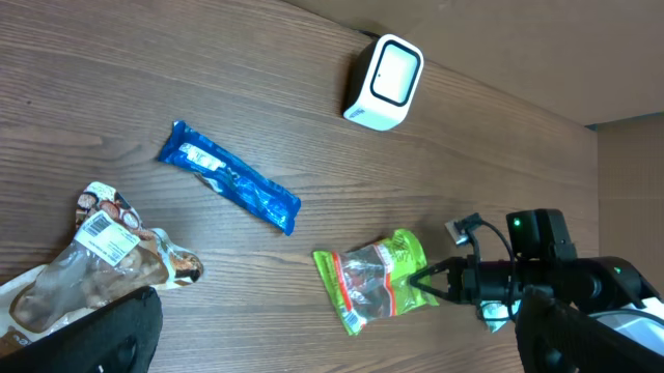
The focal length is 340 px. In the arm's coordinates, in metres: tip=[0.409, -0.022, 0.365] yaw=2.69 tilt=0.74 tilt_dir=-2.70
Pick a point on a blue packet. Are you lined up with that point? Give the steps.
Blue packet: pixel (190, 151)
Where the gripper would land if it went straight down: (182, 239)
Offset right in the picture ≈ 0.000 m
Offset up in the picture ≈ 0.105 m
Picture right, in the arm's axes = (cos(yaw), sin(yaw)) = (cos(2.69), sin(2.69)) = (-0.900, 0.436)
Picture up, in the arm's axes = (-sin(yaw), cos(yaw)) = (-0.436, -0.900)
Move = offset right × picture right + offset up × picture up = 0.000 × (-0.900, 0.436) + 0.105 × (-0.436, -0.900) = (-0.046, -0.095) m
New position = tip + move = (0.409, -0.022) + (-0.046, -0.095) = (0.363, -0.117) m
Distance to move = √((-0.046)² + (-0.095)²) = 0.106 m
Lined up (within 0.02 m)? 0.106 ≥ 0.02, so no
